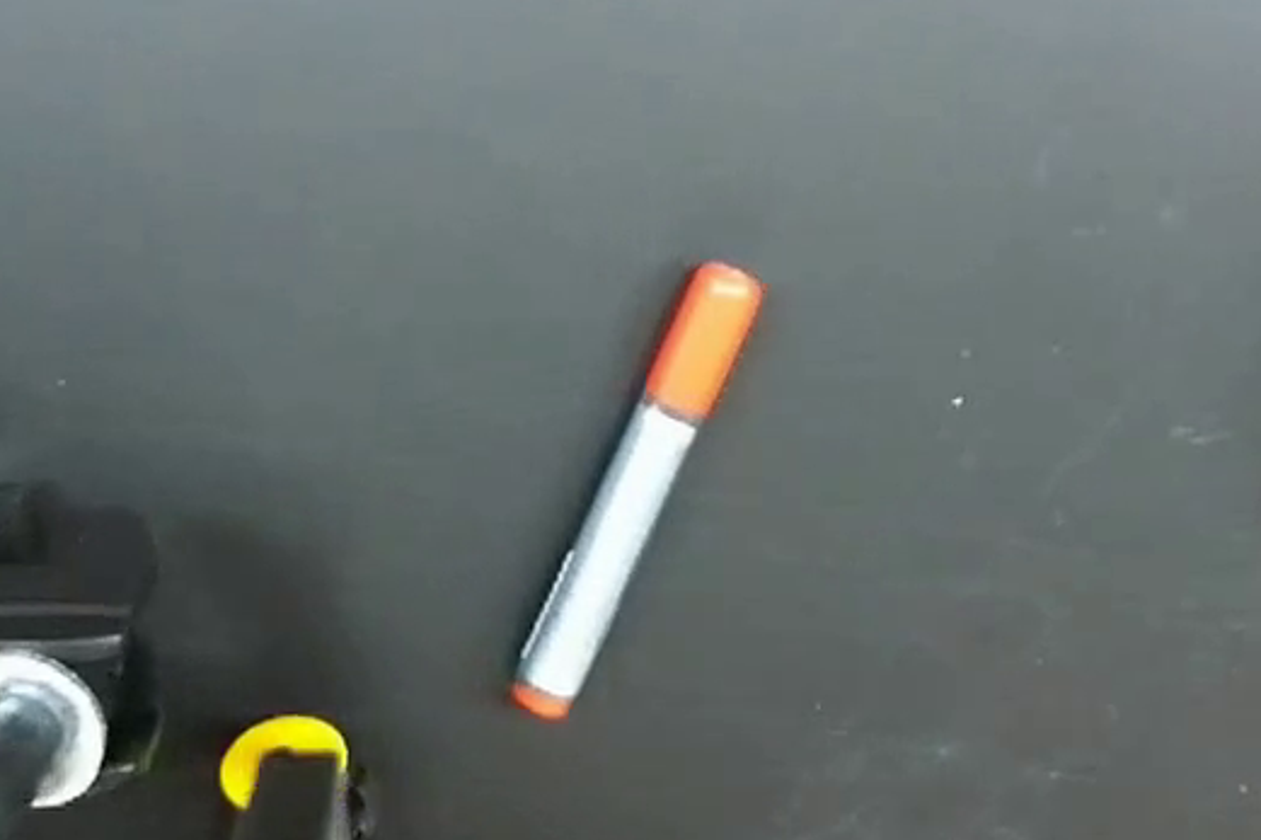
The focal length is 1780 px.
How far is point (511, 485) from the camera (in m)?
0.480
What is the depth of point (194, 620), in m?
0.488
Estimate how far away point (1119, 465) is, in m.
0.494
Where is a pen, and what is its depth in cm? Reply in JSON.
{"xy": [632, 504], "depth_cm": 46.9}
